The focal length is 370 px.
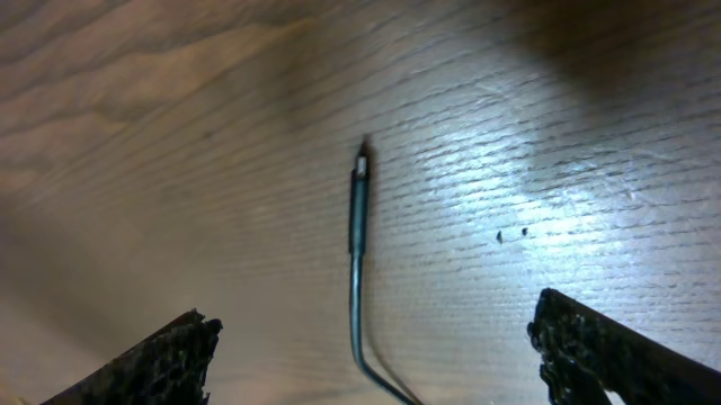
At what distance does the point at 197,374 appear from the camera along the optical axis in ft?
0.293

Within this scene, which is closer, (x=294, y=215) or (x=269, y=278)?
(x=294, y=215)

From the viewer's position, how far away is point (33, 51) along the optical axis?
5.71 inches

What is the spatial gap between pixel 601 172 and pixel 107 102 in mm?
178

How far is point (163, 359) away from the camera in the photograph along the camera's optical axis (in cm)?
7.5

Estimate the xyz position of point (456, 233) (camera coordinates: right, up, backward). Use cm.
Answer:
(3.5, -1.1, -12.7)

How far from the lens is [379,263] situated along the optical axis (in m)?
0.148

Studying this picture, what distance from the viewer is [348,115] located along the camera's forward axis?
0.378 ft

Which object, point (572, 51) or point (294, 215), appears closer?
point (572, 51)

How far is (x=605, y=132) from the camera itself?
0.094m

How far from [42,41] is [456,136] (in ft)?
0.527

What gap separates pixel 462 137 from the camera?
107 mm

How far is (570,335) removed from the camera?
0.076 m

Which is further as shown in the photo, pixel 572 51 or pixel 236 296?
pixel 236 296

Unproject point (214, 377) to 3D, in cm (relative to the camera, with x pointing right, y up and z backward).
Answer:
(-10.8, -13.5, -27.6)

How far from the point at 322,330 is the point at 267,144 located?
106 millimetres
